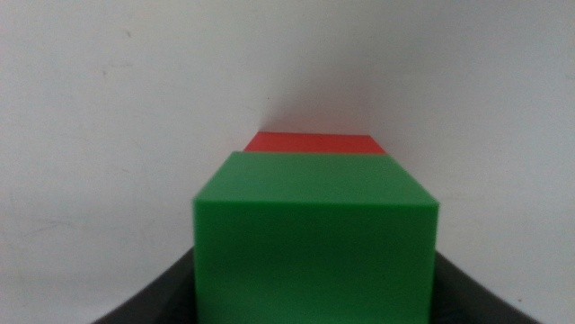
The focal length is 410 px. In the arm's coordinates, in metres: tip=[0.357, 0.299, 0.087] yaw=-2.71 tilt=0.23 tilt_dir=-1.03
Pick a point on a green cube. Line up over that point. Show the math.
Green cube: pixel (316, 221)
Where the gripper would land: (306, 273)
Error right in the picture ≈ 0.001 m
Error up in the picture ≈ 0.024 m
Picture right, in the arm's axes = (cos(yaw), sin(yaw)) = (cos(-2.71), sin(-2.71)) = (-0.908, -0.418)
Picture up, in the arm's axes = (-sin(yaw), cos(yaw)) = (0.418, -0.908)
Move = error right × picture right + error up × picture up = 0.001 × (-0.908, -0.418) + 0.024 × (0.418, -0.908) = (0.009, -0.022) m
Target = tip + move = (0.357, 0.299) + (0.009, -0.022) = (0.366, 0.277) m
Length of the move = √(0.009² + (-0.022)²) = 0.024 m
Lined up already (within 0.02 m)? 0.024 ≥ 0.02, so no
